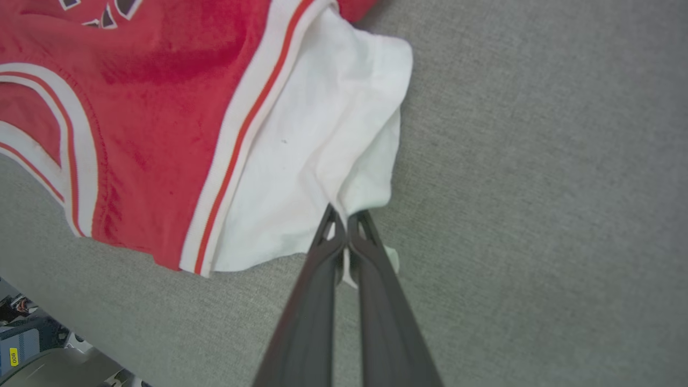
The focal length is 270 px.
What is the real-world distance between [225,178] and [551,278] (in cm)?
18.4

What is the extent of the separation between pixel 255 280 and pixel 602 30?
24.0 cm

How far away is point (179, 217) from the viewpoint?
0.148 meters

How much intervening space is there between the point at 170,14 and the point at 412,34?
124mm

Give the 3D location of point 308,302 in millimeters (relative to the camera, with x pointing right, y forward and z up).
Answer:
(-8, 63, -27)

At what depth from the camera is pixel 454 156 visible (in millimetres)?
138

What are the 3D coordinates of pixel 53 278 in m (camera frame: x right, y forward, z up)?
(-0.200, 0.170, -0.061)

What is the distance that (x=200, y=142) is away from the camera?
0.144 m

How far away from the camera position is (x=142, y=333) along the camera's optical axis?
0.164 meters

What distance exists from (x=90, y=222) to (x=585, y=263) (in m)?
0.285

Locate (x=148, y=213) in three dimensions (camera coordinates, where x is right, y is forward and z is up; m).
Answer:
(-0.114, 0.151, -0.013)

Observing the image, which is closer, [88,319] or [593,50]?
[593,50]

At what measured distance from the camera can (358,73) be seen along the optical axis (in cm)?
12.2

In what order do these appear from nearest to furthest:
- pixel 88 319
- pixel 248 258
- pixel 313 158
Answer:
pixel 313 158, pixel 248 258, pixel 88 319

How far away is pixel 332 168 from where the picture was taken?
0.110 meters

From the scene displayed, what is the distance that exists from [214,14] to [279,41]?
0.121 ft

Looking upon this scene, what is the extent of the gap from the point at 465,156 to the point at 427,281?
0.070 metres

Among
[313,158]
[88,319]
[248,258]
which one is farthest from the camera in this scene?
[88,319]

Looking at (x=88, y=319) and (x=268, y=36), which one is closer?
(x=268, y=36)

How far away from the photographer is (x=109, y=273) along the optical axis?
0.536 ft

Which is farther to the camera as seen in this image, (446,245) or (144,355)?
(144,355)

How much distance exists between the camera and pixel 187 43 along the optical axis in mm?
130

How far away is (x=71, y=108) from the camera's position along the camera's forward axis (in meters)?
0.151
